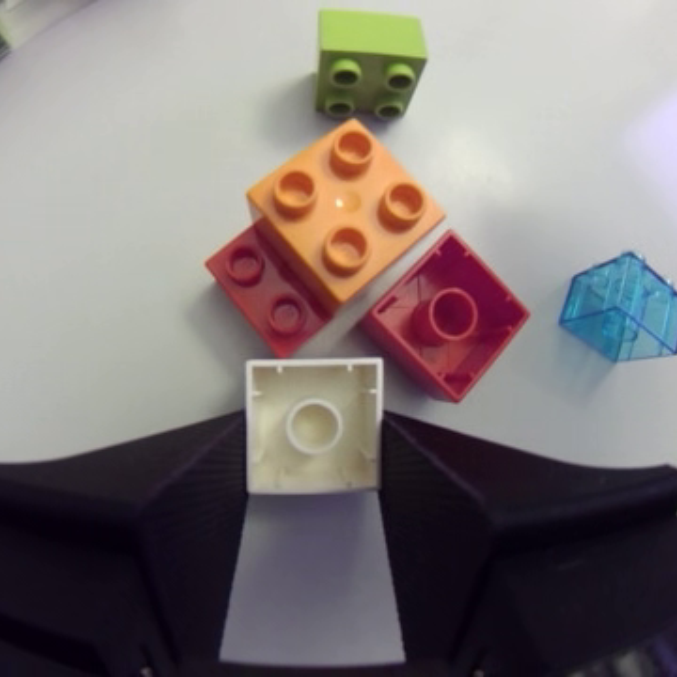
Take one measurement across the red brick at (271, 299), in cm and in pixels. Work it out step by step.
Real span ≈ 3.0 cm
Edges: (225, 246), (307, 340)
Span in the image = √((307 − 225)² + (340 − 246)²) = 125 px
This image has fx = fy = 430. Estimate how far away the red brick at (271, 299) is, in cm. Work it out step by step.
Distance = focal length × real span / span in the image = 430 × 3.0 / 125 = 10.3 cm
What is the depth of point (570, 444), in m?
0.119
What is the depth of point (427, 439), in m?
0.075
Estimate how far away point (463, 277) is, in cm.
10.7
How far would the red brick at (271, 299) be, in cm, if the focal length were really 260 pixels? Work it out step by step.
Distance = focal length × real span / span in the image = 260 × 3.0 / 125 = 6.2 cm
